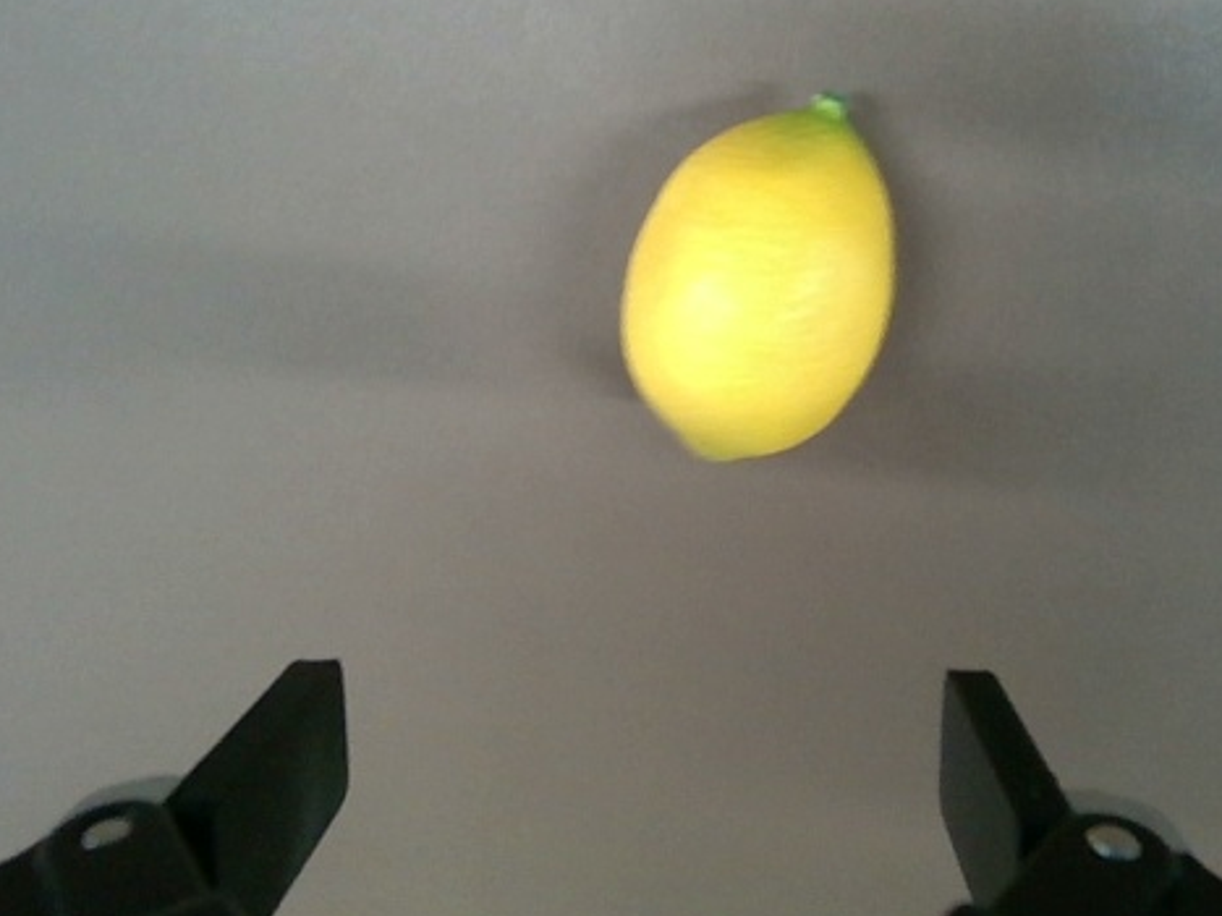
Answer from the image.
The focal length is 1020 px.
The breadth of the lemon at (760, 283) is about 69mm.
